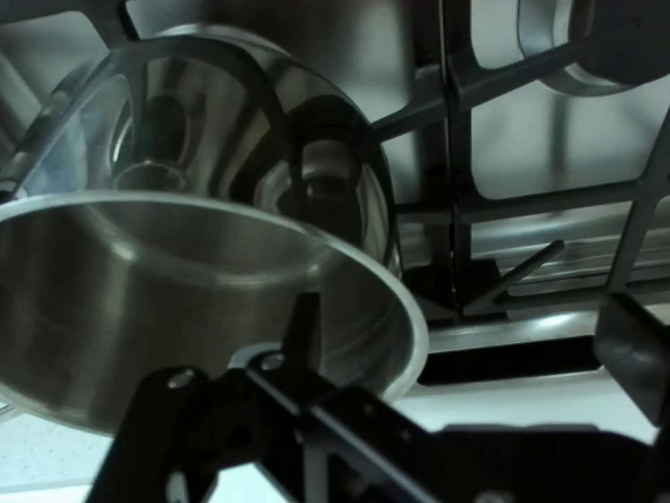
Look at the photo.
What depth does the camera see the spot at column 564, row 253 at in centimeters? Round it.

~37 cm

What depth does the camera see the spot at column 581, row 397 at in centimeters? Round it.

~39 cm

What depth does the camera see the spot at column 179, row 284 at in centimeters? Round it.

~28 cm

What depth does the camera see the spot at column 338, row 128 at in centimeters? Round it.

~20 cm

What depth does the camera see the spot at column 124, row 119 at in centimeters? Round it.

~16 cm

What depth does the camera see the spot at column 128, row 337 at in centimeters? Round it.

~25 cm

